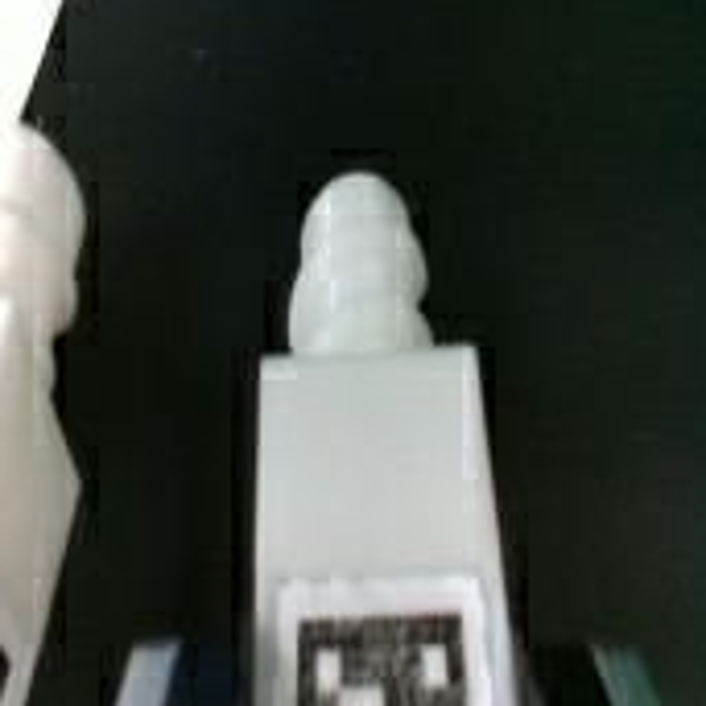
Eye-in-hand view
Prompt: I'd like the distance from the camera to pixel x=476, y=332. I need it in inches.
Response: 5.1 inches

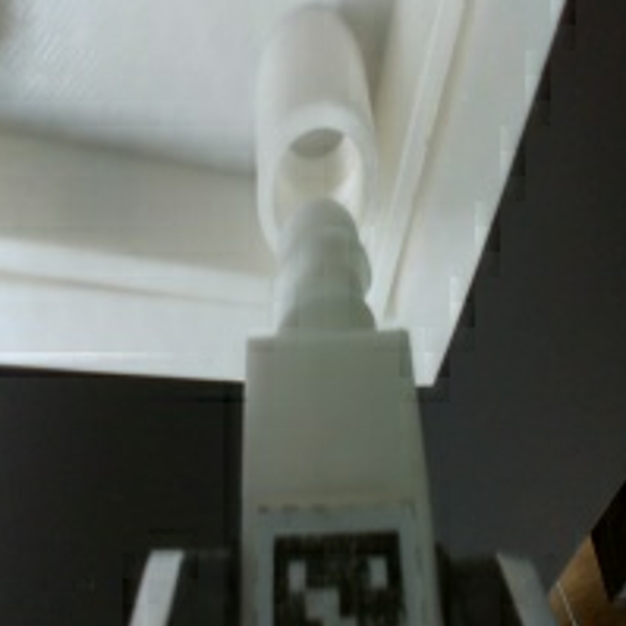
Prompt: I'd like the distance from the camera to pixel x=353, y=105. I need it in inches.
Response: 4.9 inches

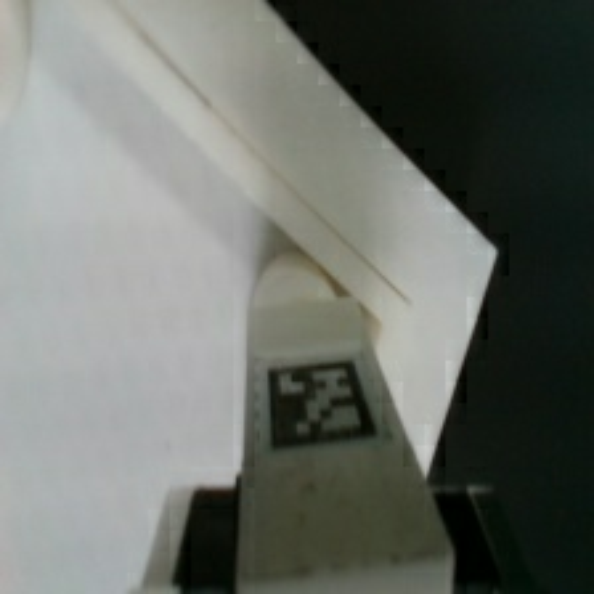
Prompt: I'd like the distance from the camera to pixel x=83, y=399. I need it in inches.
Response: 5.8 inches

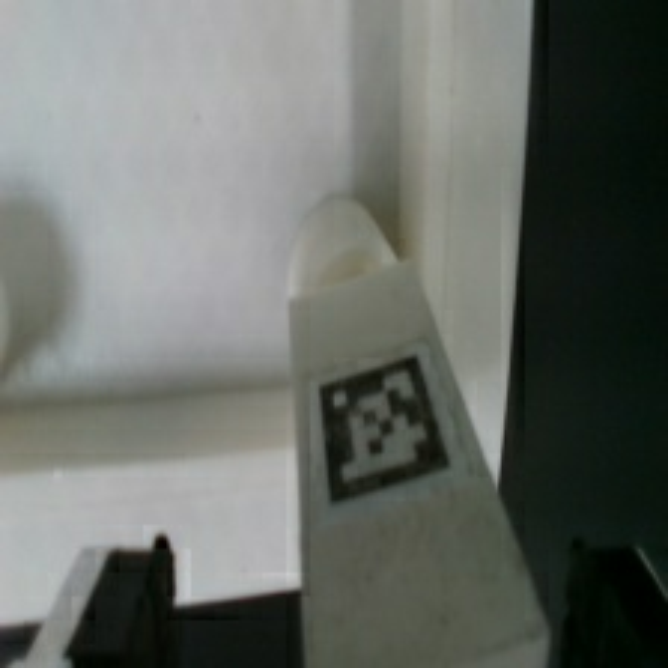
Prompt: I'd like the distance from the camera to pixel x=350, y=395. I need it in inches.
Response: 3.6 inches

